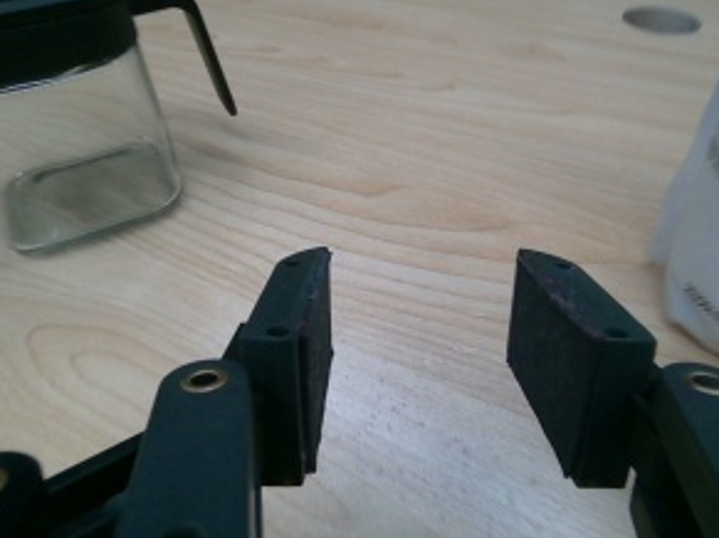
Who's closer to the camera, the spot at x=25, y=97 or the spot at x=529, y=75?
Answer:
The spot at x=25, y=97
Camera-wise, the spot at x=352, y=292 or the spot at x=253, y=149, which is closer?
Answer:
The spot at x=352, y=292
For the spot at x=529, y=60 and the spot at x=571, y=517, whose distance to the camera is larger?
Answer:
The spot at x=529, y=60
Say how far the spot at x=529, y=60 is from the spot at x=352, y=292. Use centimeters.
Answer:
21.0 cm
Estimate depth: the spot at x=58, y=250. Use centimeters.
Answer:
21.3 cm
How far does the spot at x=571, y=517 sit from the spot at x=529, y=75 in centimeters?
Answer:
24.9 cm
